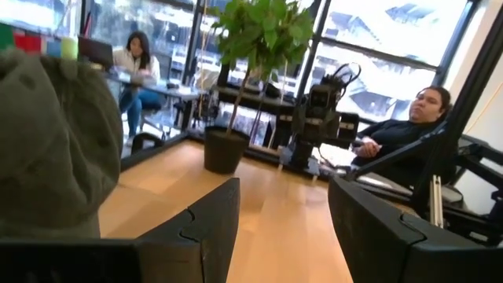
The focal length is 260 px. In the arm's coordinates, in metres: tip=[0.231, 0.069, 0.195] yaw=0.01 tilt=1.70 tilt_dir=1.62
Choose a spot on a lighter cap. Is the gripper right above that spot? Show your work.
Lighter cap: pixel (47, 149)
Where the gripper would land: below the image
Gap right in the image ≈ -0.140 m
Gap up in the image ≈ 0.056 m
Image right, in the arm's axes = (cos(yaw), sin(yaw)) = (cos(0.01), sin(0.01)) = (1.000, 0.010)
Image up, in the arm's axes = (-sin(yaw), cos(yaw)) = (-0.010, 1.000)
Move = gap right × image right + gap up × image up = -0.140 × (1.000, 0.010) + 0.056 × (-0.010, 1.000) = (-0.141, 0.055) m
Goal = tip + move = (0.231, 0.069) + (-0.141, 0.055) = (0.090, 0.124) m
Length of the move = √((-0.141)² + 0.055²) = 0.151 m
Lined up (within 0.02 m)? 0.151 ≥ 0.02, so no
